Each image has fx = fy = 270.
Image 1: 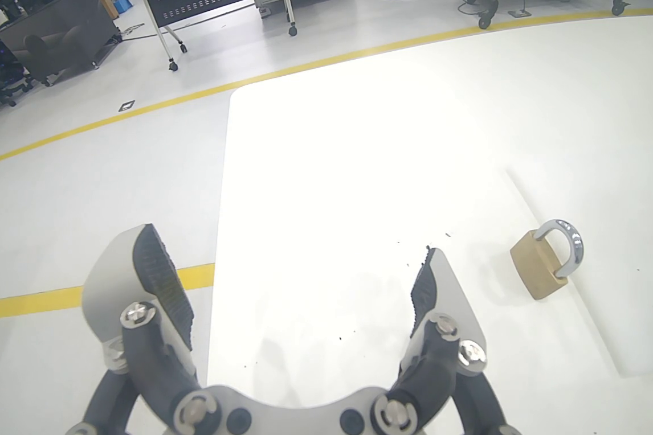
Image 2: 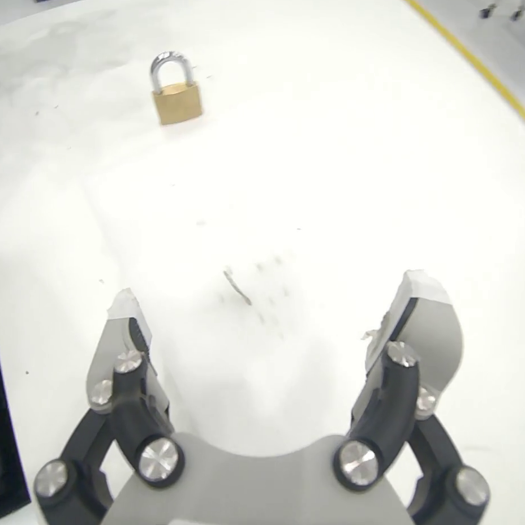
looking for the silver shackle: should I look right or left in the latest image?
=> left
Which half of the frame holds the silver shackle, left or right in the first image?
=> right
